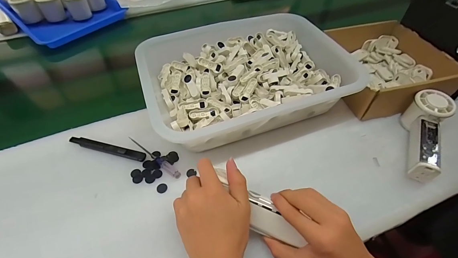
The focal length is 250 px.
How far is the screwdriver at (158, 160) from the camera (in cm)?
38.9
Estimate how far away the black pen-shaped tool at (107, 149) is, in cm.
40.0
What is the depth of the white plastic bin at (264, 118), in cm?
46.7
